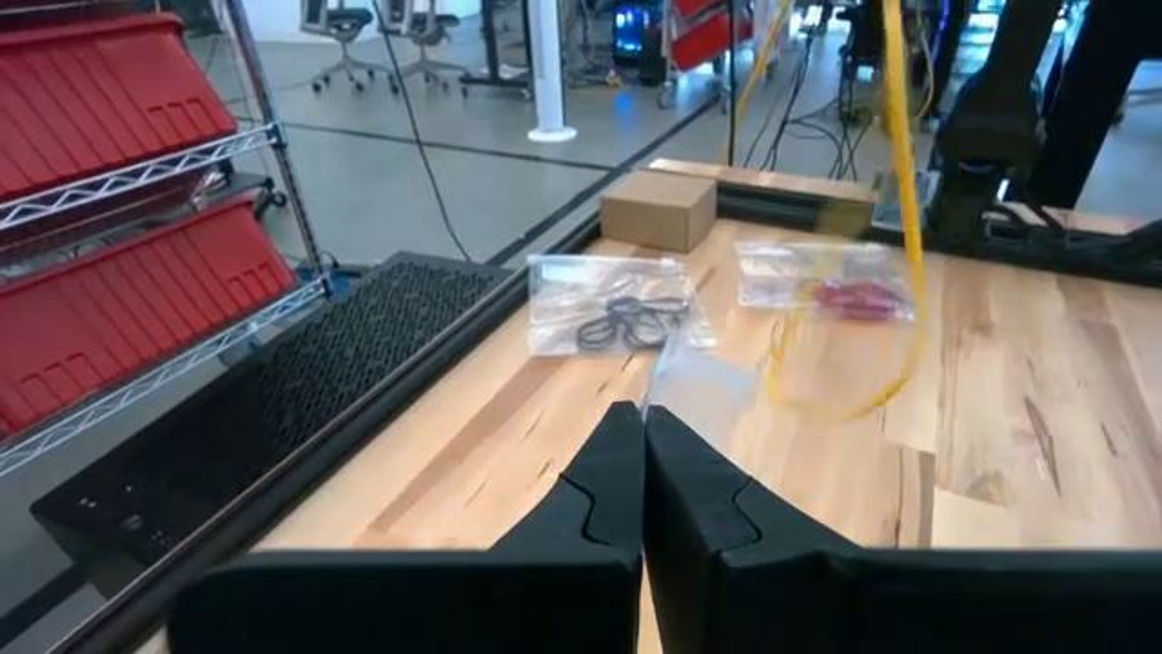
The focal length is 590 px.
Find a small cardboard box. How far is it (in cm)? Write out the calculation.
Location: (658, 206)
Edges: (602, 201), (715, 217)
Size in pixels = √((715 - 602)² + (217 - 201)²) = 114 px
True size ≈ 13.6 cm
Distance = focal length × true size / size in pixels = 590 × 13.6 / 114 = 70.4 cm
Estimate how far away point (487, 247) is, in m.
2.482
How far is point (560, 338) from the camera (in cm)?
51.9
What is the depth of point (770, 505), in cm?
6.7
